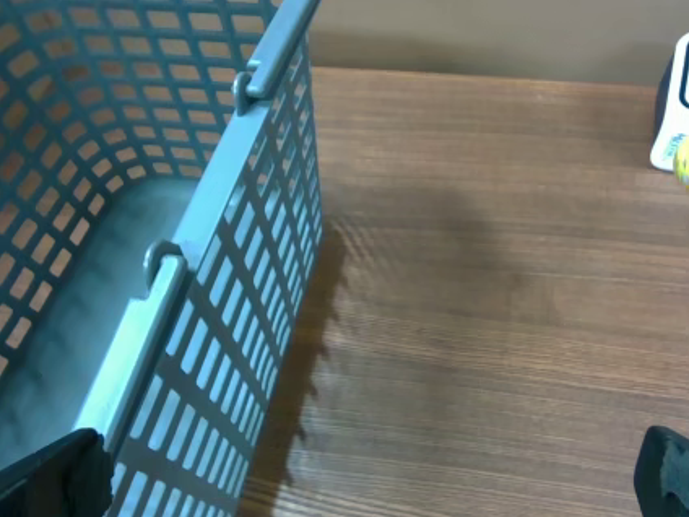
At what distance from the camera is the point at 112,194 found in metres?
0.547

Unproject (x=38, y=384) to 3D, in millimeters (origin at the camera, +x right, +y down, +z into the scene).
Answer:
(-259, 107, 456)

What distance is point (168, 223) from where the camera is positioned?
54.1 cm

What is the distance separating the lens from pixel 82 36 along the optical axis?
44.0 cm

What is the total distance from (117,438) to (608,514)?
0.359 meters

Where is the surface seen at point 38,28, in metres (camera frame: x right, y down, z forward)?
(-0.242, -0.182, 0.432)

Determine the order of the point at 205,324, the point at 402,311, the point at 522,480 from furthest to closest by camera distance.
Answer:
the point at 402,311
the point at 522,480
the point at 205,324

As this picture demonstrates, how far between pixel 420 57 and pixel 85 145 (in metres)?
0.401

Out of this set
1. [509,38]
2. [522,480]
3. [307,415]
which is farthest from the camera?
[509,38]

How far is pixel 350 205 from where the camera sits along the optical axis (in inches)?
22.08

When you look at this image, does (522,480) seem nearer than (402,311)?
Yes

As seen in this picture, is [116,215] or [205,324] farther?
[116,215]

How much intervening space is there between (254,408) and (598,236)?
1.181 ft

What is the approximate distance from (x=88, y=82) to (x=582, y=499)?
0.529 m

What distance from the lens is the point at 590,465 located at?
1.280 feet

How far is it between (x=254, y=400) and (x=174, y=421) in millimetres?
123

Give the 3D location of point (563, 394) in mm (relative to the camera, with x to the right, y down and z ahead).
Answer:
(181, 112, 423)

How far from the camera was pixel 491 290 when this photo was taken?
0.484 m

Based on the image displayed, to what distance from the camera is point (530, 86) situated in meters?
0.626

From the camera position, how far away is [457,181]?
560 millimetres

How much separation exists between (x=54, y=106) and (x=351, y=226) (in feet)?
0.941

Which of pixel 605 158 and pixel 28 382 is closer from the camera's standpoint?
pixel 28 382

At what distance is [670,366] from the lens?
423 millimetres
